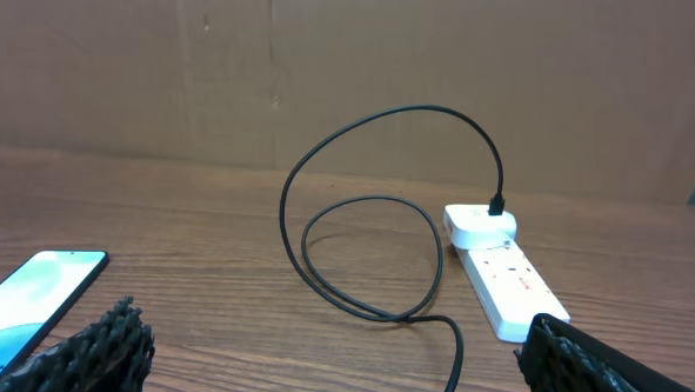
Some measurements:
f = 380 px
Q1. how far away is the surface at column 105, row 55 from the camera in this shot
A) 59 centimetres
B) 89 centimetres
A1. A) 59 centimetres

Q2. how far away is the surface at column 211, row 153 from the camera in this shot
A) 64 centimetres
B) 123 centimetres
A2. A) 64 centimetres

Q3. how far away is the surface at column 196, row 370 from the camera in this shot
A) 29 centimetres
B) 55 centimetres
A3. A) 29 centimetres

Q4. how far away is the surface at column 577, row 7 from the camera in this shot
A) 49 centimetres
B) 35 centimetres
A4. A) 49 centimetres

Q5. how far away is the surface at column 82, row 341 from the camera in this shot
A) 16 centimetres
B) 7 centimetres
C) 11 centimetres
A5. B) 7 centimetres

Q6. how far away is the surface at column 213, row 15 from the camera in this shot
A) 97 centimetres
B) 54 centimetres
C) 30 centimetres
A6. B) 54 centimetres

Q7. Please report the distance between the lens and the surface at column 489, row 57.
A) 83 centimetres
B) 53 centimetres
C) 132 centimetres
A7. B) 53 centimetres

